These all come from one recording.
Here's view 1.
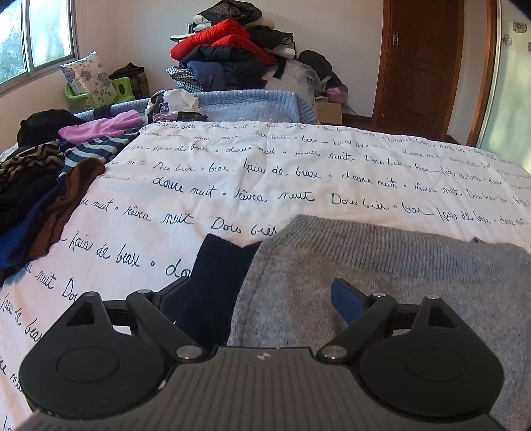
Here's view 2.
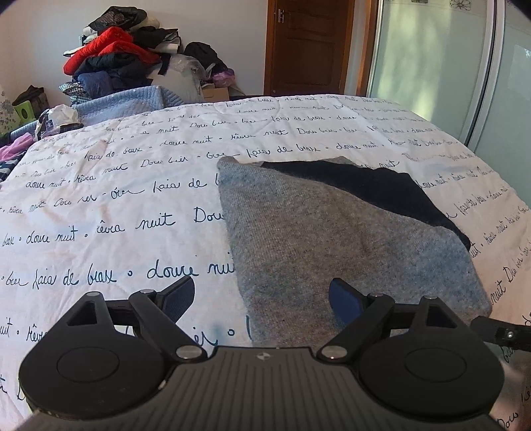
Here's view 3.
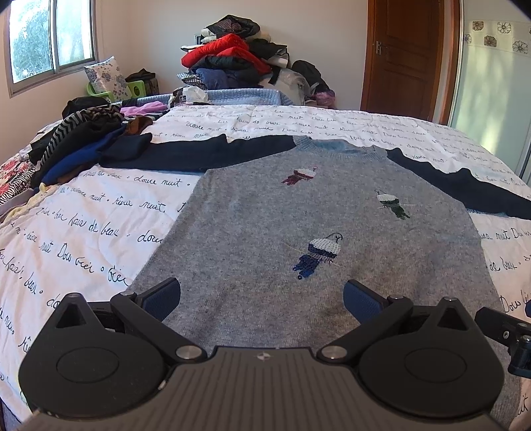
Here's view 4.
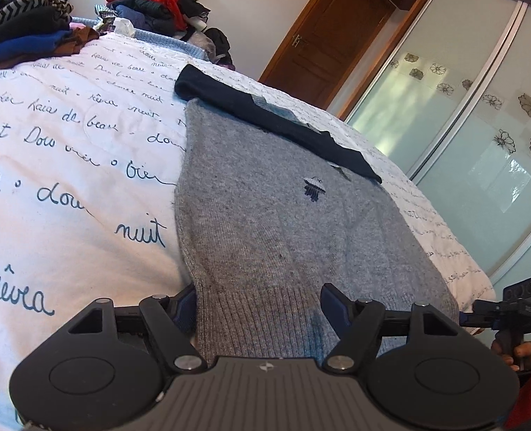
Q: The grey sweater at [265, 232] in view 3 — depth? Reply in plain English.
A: It's 28.7 cm away.
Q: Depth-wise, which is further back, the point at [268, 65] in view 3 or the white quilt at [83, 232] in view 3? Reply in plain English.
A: The point at [268, 65] in view 3 sits farther back.
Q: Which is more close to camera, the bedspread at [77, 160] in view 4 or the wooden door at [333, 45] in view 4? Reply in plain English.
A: The bedspread is closest.
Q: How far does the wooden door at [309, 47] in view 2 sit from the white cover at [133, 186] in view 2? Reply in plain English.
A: About 248.9 cm.
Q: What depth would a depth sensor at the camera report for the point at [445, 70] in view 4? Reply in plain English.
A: The point at [445, 70] in view 4 sits about 111.4 cm away.
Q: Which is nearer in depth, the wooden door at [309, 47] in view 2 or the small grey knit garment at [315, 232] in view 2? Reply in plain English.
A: The small grey knit garment, by the look of it.
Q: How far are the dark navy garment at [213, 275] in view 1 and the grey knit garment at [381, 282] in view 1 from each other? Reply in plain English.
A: Straight line: 14.8 cm.
